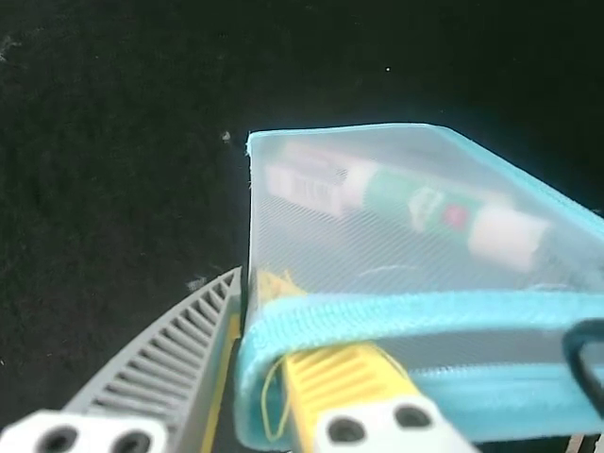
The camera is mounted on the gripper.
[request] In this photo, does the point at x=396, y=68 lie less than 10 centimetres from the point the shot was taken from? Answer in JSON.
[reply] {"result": false}
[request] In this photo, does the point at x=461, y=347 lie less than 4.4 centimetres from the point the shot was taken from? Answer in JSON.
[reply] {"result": false}
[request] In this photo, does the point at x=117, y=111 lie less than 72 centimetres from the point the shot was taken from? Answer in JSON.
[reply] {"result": true}
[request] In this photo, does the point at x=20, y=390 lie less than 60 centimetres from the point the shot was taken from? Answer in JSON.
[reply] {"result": true}
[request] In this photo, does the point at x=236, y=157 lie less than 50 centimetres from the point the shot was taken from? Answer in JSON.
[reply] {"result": true}
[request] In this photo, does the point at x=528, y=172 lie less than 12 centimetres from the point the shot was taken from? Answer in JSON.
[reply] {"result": false}
